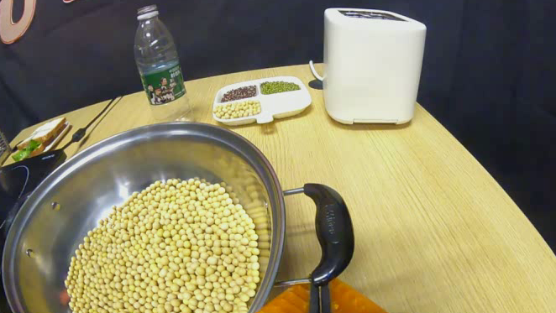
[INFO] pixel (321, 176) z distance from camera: 27.8 cm
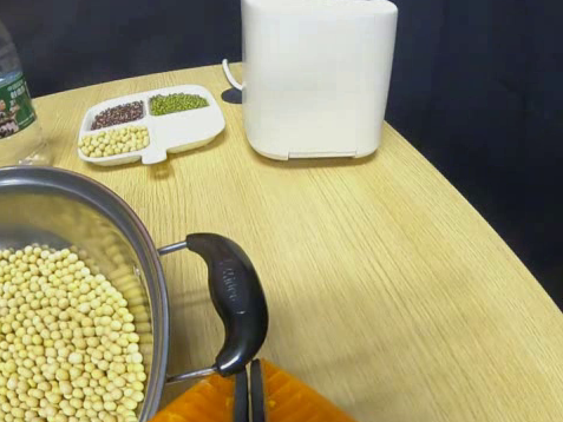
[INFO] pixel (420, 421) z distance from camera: 16.0 cm
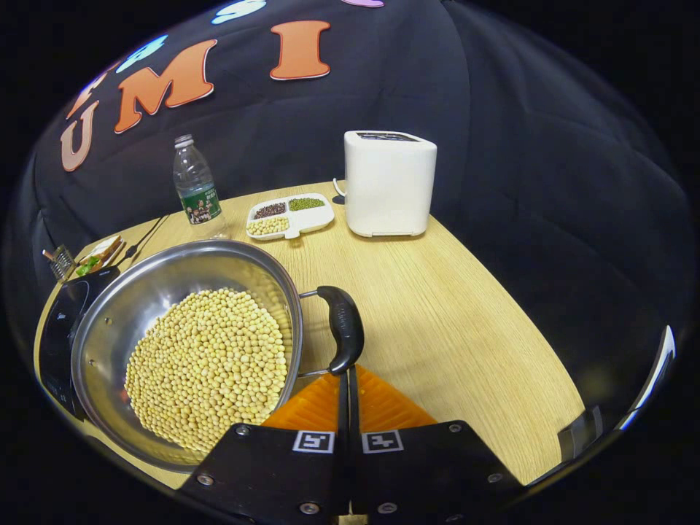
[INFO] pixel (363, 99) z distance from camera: 50.8 cm
